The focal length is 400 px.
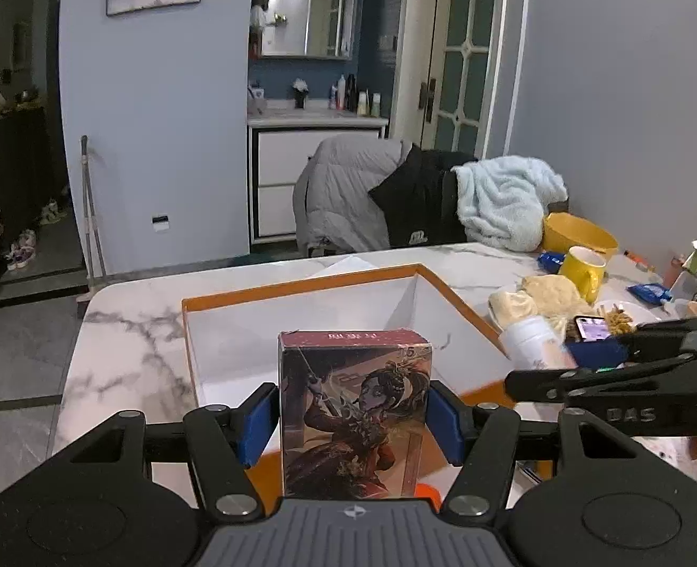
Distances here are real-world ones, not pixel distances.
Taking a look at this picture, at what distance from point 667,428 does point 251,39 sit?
230.8 cm

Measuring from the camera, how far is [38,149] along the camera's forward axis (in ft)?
8.030

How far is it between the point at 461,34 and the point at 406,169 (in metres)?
1.122

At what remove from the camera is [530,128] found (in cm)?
120.0

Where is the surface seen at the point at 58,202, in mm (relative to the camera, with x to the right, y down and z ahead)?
(-2625, -753, 2823)

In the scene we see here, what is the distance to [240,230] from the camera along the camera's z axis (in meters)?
2.058

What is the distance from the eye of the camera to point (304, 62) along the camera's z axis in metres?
2.176

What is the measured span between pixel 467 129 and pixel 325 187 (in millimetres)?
960

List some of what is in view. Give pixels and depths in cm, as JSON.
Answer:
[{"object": "orange box", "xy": [301, 288], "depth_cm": 44.6}, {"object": "marble table", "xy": [125, 321], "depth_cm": 53.2}]

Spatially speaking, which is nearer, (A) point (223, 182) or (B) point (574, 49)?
(B) point (574, 49)

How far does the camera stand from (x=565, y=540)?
0.146 feet

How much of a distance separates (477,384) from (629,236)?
86.3 centimetres

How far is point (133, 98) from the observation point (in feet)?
4.824

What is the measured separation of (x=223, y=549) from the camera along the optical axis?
0.156ft

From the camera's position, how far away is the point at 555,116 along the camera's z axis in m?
1.087

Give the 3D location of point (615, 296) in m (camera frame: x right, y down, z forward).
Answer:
(0.572, 0.023, 0.711)

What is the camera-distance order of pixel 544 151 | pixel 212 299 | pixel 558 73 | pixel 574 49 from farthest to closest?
pixel 544 151 > pixel 558 73 > pixel 574 49 > pixel 212 299

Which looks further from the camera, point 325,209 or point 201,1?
point 201,1
